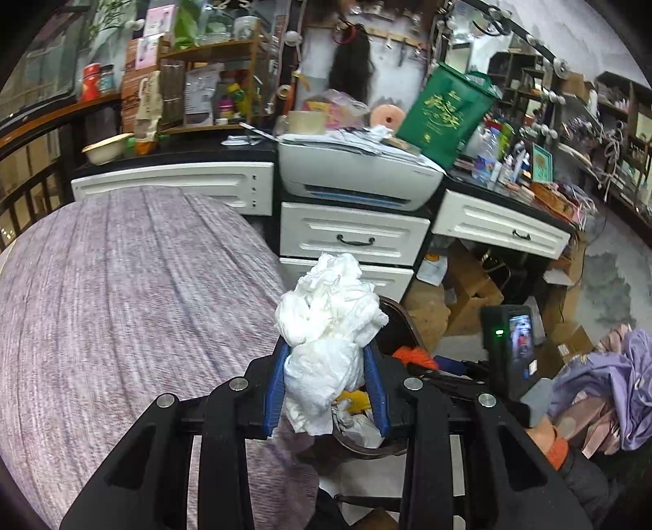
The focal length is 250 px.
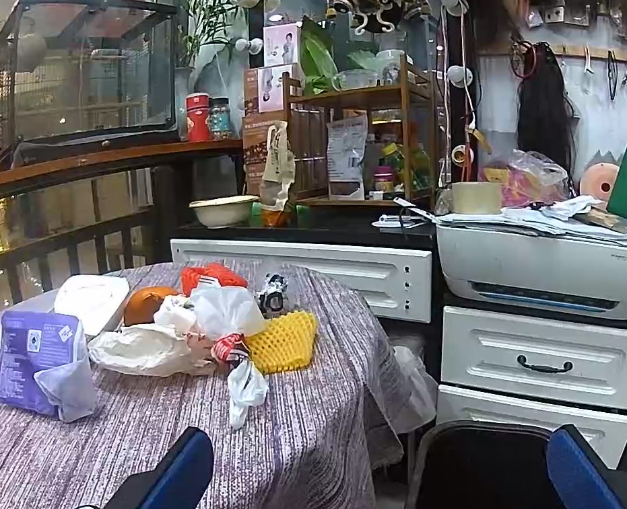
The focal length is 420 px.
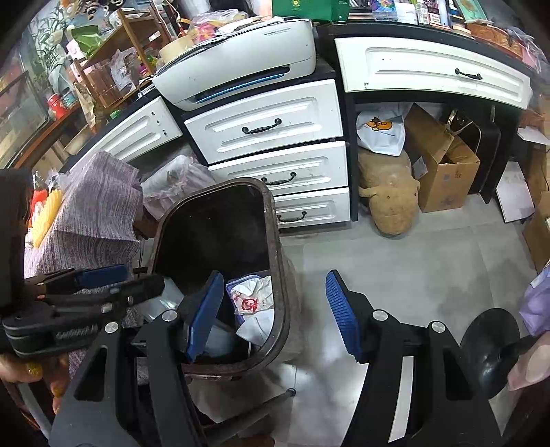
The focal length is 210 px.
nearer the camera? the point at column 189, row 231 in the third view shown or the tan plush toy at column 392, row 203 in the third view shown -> point at column 189, row 231 in the third view shown
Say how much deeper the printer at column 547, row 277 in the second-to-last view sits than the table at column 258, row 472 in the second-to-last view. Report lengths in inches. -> 15
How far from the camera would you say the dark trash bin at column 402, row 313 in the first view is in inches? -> 19
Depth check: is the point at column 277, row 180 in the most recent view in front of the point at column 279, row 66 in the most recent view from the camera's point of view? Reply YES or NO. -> NO.
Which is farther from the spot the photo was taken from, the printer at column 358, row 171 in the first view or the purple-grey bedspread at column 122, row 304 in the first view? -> printer
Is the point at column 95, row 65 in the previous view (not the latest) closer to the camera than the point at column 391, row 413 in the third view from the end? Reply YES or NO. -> NO.
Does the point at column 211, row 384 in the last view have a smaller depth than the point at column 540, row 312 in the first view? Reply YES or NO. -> YES.
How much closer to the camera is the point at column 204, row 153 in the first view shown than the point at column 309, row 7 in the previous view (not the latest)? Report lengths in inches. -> 27
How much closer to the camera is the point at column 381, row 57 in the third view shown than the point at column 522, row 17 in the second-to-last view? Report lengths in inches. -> 21
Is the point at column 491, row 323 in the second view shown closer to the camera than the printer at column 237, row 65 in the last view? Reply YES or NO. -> NO.
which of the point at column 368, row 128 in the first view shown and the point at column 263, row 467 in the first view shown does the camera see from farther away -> point at column 368, row 128 in the first view shown
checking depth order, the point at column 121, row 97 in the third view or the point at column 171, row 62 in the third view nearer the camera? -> point at column 171, row 62 in the third view
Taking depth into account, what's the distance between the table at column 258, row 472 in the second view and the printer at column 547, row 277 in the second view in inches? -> 23
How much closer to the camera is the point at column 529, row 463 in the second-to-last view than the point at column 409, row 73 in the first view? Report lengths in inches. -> 9
